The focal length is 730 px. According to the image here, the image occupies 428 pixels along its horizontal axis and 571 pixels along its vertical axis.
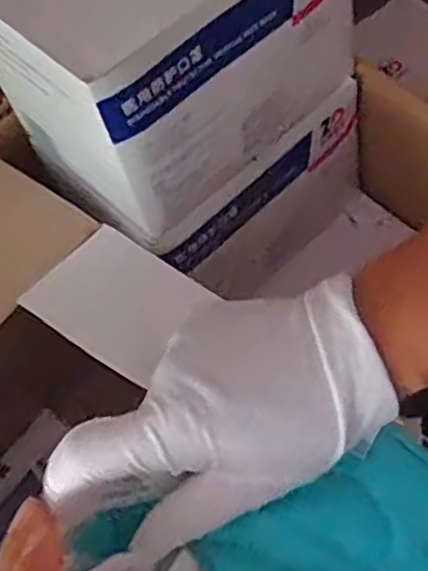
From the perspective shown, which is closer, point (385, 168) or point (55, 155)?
point (55, 155)

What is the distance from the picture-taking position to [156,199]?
595 millimetres

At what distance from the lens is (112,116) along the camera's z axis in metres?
0.507

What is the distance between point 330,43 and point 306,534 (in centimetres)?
48.7

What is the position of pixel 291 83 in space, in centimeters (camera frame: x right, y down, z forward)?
(6.9, -18.1, 64.0)

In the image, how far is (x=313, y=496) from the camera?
0.303m

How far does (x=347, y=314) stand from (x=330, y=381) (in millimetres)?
25

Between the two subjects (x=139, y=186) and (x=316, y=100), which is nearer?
(x=139, y=186)

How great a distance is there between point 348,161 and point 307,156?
0.395ft

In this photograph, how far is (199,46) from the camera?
0.525 m

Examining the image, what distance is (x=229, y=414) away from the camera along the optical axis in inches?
10.00

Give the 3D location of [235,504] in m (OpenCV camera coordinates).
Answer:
(0.008, 0.081, 0.279)

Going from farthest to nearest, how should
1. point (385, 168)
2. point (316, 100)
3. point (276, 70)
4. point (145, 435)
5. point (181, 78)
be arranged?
point (385, 168), point (316, 100), point (276, 70), point (181, 78), point (145, 435)

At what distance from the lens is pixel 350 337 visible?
0.262 m

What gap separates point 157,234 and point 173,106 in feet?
0.420

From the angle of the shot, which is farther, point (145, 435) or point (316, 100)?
point (316, 100)

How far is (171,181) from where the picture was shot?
0.589m

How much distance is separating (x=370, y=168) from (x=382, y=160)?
2.7 cm

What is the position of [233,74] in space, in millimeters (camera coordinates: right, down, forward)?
(15, -165, 562)

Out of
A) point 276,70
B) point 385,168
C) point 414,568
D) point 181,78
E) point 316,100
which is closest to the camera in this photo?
point 414,568

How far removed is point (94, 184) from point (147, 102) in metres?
0.149

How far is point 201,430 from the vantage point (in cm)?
25.4

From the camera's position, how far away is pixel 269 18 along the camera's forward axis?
1.823ft
